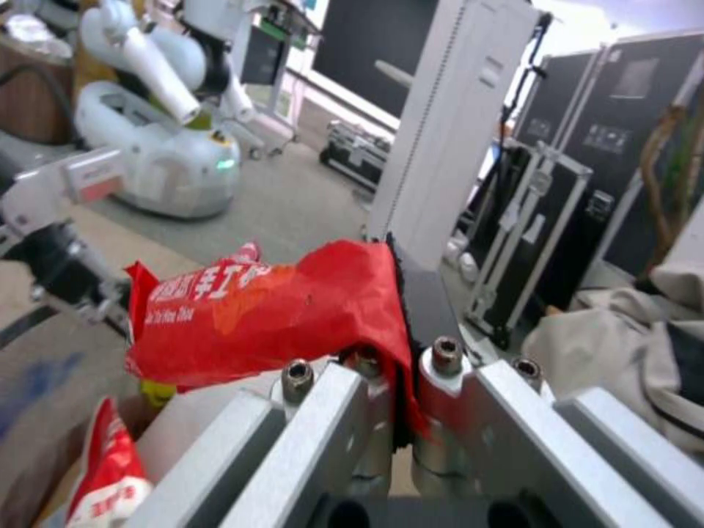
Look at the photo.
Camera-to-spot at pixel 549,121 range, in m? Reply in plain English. Around 2.68 m.
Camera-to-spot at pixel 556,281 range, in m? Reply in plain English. Around 1.91 m.
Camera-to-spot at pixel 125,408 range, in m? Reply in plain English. Around 0.35 m.
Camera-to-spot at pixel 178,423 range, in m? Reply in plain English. Around 0.33 m.
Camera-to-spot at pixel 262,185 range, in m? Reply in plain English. Around 2.12 m.
